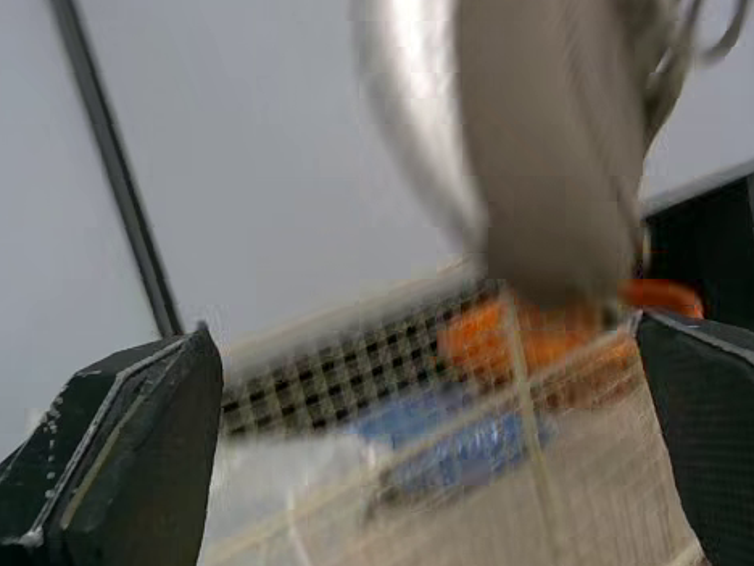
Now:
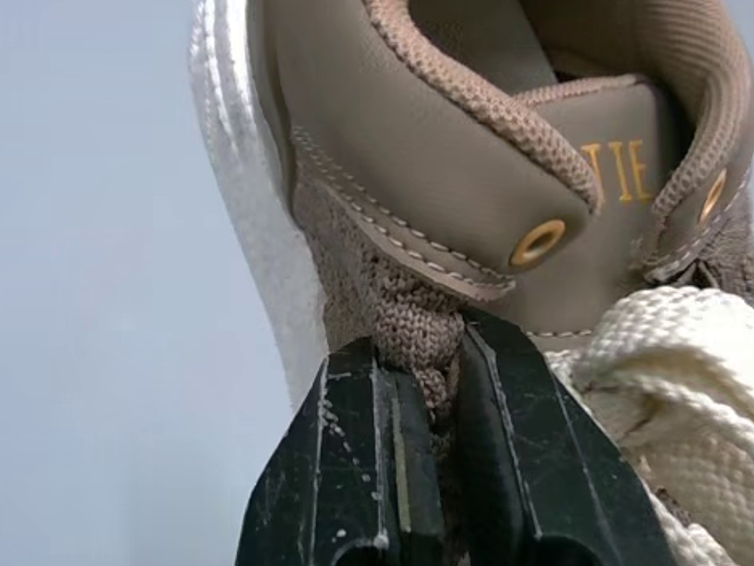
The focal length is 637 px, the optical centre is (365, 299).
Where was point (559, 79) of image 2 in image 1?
out of view
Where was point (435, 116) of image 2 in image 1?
out of view
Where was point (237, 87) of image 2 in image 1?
out of view
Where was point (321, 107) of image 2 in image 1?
out of view
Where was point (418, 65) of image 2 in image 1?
out of view
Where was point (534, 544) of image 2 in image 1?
on the gripper
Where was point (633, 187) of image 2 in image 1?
out of view
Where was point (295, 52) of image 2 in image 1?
out of view
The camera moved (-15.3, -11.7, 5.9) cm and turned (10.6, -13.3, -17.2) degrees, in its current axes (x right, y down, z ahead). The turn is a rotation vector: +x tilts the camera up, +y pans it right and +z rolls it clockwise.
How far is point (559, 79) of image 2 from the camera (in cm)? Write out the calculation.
Same point in image 1: out of view, so can't triangulate
Depth ≈ 12.8 cm
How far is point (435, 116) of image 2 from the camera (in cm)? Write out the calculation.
Same point in image 1: out of view, so can't triangulate
Depth ≈ 7.2 cm
